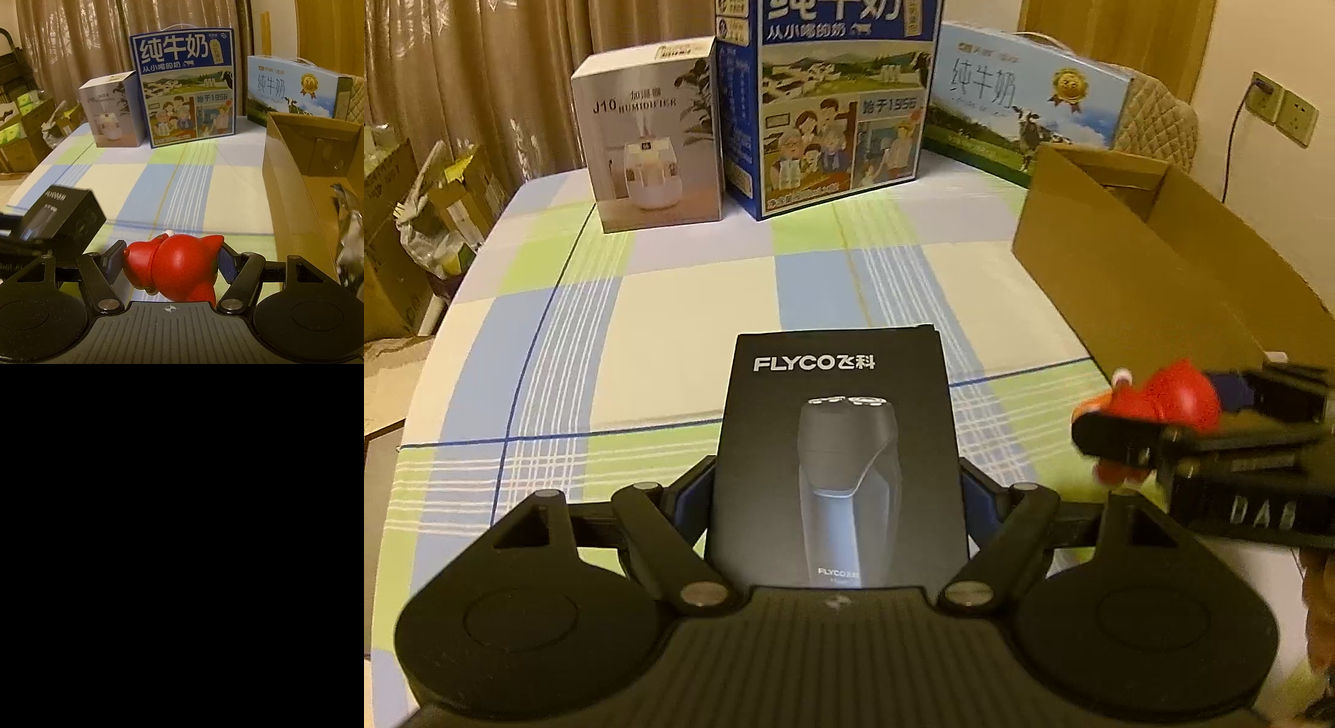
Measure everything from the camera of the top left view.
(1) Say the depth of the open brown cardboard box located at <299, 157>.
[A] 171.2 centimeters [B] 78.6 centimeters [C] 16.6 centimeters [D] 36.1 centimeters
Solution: [D]
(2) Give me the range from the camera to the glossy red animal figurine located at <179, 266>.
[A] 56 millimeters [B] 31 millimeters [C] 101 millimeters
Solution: [C]
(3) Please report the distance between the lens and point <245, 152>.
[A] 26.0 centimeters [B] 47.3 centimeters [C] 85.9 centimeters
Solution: [B]
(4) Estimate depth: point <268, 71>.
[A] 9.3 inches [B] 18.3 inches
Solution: [B]
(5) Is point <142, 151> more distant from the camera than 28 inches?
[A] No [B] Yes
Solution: [A]
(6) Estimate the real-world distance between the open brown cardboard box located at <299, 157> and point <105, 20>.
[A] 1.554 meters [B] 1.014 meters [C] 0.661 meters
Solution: [A]
